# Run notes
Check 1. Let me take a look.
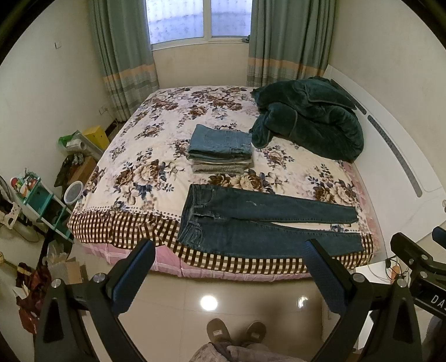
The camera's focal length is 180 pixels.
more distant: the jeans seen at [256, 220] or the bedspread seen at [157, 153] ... The bedspread.
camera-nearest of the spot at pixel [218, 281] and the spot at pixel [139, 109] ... The spot at pixel [218, 281].
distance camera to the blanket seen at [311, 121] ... 1053 mm.
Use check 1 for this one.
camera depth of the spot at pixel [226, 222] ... 767 mm.
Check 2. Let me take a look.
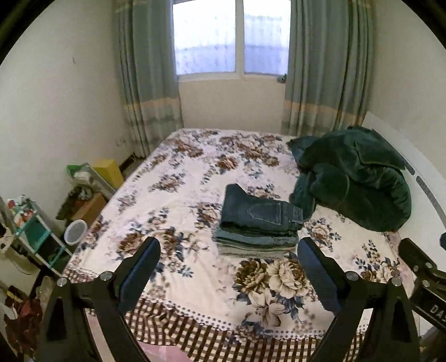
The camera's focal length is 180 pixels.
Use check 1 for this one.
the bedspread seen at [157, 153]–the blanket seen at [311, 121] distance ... 1036 mm.
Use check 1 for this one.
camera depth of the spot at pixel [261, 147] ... 1107 mm.
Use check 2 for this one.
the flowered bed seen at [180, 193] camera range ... 999 mm.
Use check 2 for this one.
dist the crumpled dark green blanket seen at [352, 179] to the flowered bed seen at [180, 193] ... 967 mm.
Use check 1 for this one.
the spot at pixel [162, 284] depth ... 989 mm.
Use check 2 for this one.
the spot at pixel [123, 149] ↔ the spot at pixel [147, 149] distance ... 337 mm.
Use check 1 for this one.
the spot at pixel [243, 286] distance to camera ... 993 mm.
